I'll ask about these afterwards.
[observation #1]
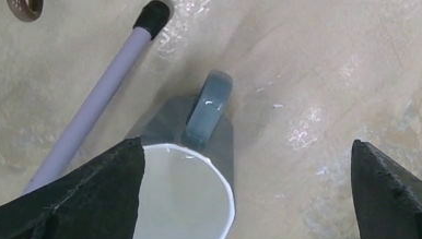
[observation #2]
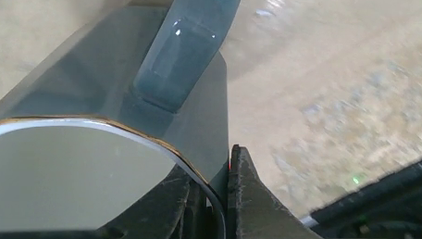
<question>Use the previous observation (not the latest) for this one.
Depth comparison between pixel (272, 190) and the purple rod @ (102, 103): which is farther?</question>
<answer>Pixel (272, 190).</answer>
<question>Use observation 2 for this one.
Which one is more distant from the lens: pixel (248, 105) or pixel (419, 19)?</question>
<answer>Pixel (248, 105).</answer>
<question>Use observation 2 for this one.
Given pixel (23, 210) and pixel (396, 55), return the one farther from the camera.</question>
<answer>Pixel (396, 55).</answer>
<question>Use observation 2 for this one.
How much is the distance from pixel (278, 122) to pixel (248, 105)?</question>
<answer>About 22 mm.</answer>
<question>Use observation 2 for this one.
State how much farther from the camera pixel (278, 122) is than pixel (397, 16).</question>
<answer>About 59 mm.</answer>
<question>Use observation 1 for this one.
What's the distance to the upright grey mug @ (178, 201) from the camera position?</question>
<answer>About 290 mm.</answer>
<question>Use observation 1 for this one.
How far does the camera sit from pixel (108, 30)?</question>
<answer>About 361 mm.</answer>
